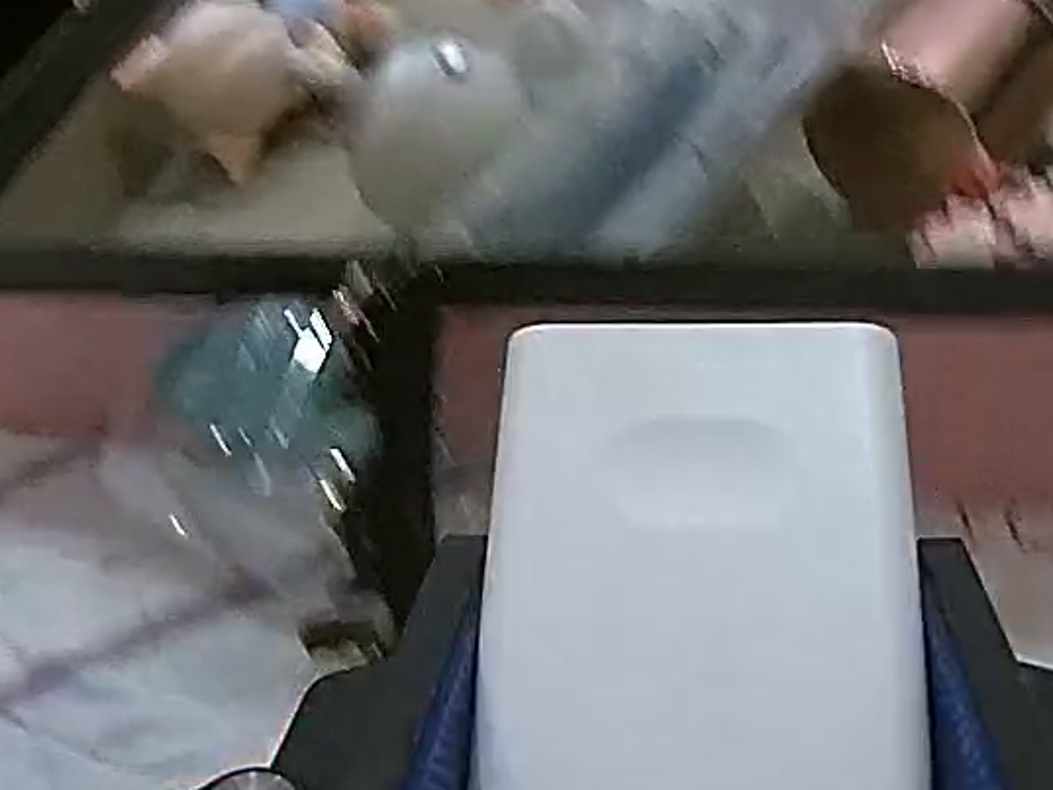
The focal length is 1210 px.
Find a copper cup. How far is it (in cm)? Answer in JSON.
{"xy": [973, 55], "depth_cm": 24.5}
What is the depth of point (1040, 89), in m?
0.249
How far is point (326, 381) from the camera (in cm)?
19.9
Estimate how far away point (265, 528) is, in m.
0.204
